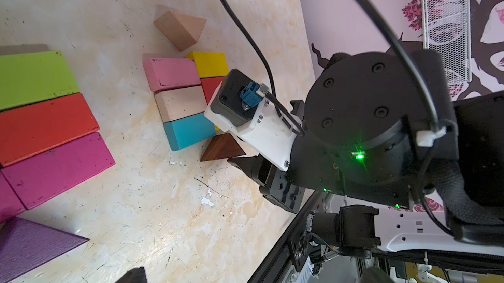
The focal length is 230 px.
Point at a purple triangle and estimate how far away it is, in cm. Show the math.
Pixel: (27, 243)
Edges: (3, 226), (27, 272)
Size in the image = sqrt((27 - 3)**2 + (272 - 226)**2) = 52 px
Real size ~ 3.0 cm
Distance = focal length * real size / size in the image = 230 * 3.0 / 52 = 13.3 cm
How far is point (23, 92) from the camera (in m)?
0.149
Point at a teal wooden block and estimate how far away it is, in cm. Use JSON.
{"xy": [192, 129], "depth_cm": 26.2}
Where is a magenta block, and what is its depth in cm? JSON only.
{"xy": [49, 173], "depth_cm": 15.6}
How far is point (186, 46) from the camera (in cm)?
27.3
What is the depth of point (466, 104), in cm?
15.9
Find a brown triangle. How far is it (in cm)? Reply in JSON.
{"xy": [222, 148], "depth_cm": 28.5}
